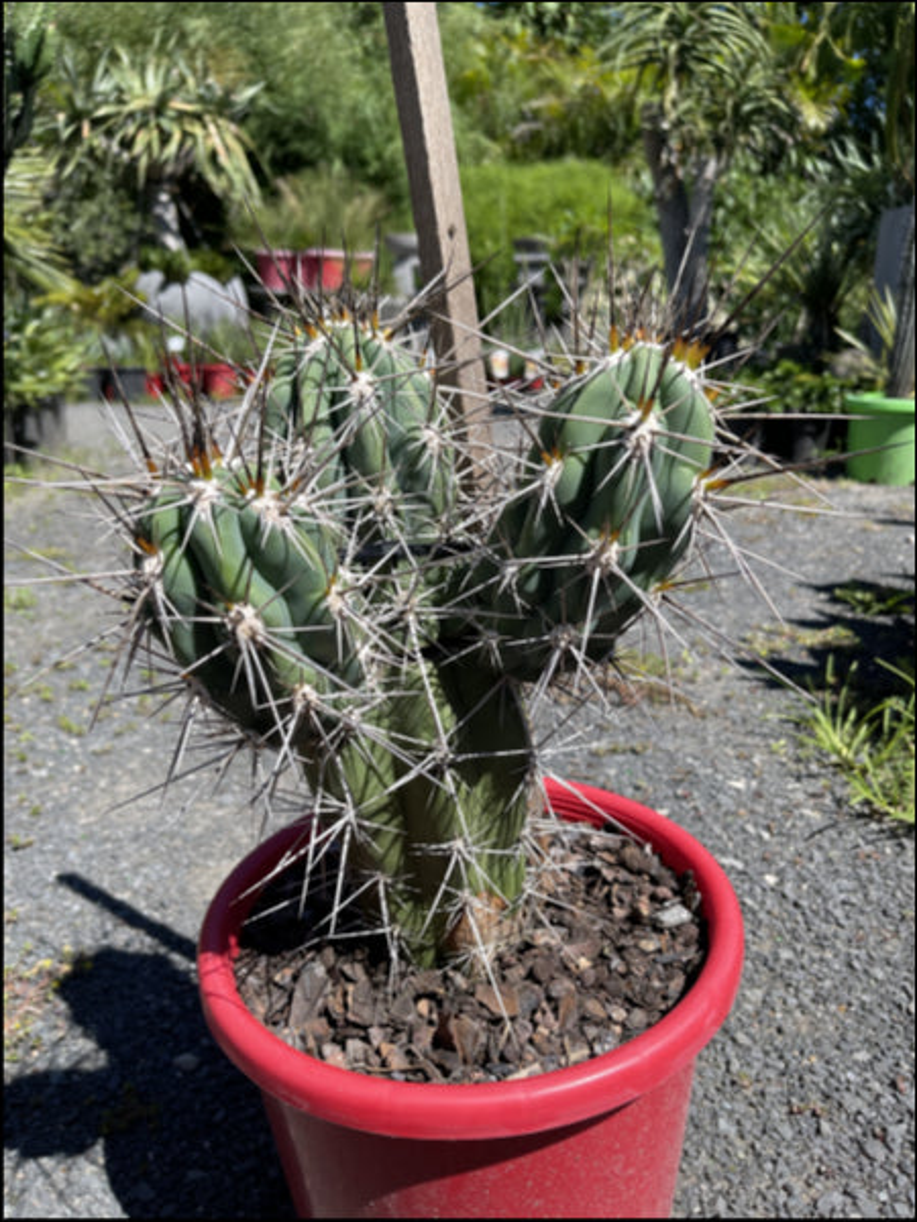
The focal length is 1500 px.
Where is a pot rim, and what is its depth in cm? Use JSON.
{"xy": [483, 1096], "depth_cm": 90.1}
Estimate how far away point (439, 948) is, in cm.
108.7
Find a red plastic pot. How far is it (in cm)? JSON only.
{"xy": [488, 1125], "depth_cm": 90.0}
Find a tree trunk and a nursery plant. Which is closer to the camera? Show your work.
Tree trunk: at (681, 220), depth: about 400.6 cm
Nursery plant: at (433, 693), depth: about 99.3 cm
Compare the depths: 99.3 < 400.6
Answer: nursery plant
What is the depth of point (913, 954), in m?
1.421
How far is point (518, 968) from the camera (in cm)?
107.3
